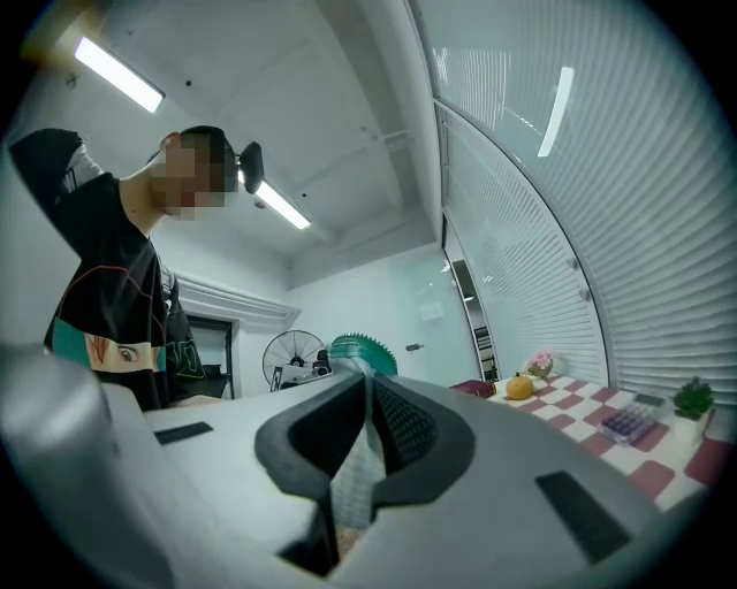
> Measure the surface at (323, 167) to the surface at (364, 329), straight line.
roughly 2.42 m
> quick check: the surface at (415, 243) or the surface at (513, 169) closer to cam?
the surface at (513, 169)
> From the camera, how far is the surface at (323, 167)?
roughly 2.05 m
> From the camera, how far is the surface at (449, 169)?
roughly 1.14 m
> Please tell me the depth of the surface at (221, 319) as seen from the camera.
roughly 2.23 m
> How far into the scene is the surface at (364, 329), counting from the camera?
roughly 2.60 m
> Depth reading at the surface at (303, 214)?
roughly 2.06 m
